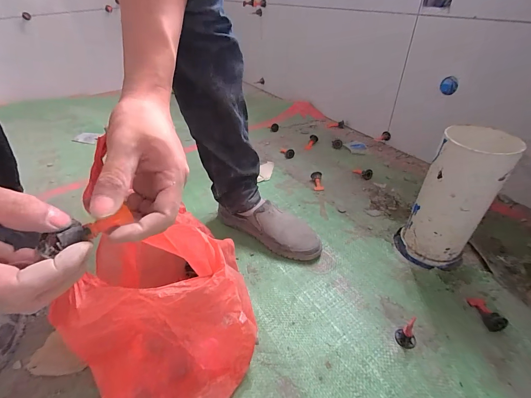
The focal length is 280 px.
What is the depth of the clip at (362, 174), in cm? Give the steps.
Endpoints: (352, 172), (372, 172)
Actual span ≈ 6.1 cm
Span in the image = 372 - 352 = 20 px
Depth = focal length · actual span / span in the image = 280 · 6.1 / 20 = 85.4 cm
